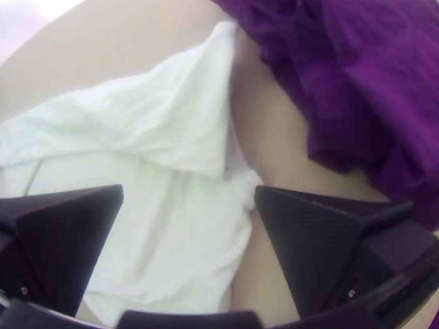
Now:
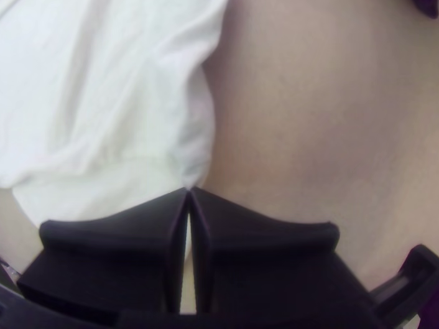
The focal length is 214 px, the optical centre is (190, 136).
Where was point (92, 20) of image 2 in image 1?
[160, 223]
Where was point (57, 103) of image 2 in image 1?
[131, 263]
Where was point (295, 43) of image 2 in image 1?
hidden
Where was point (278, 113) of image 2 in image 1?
[269, 296]
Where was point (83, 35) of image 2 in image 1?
[152, 231]
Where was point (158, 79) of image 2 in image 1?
[204, 276]
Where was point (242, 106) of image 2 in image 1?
[249, 292]
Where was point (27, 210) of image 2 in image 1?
[88, 306]
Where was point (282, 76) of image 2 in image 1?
[274, 279]
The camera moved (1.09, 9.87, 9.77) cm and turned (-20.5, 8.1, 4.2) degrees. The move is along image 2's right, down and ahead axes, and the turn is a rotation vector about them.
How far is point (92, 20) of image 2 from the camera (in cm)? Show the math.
Same point in image 1: (160, 223)
Lens distortion: too large to triangulate
Estimated depth ≈ 12.4 cm
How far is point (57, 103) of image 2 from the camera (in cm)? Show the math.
Same point in image 1: (131, 263)
Lens distortion: too large to triangulate
Estimated depth ≈ 14.2 cm
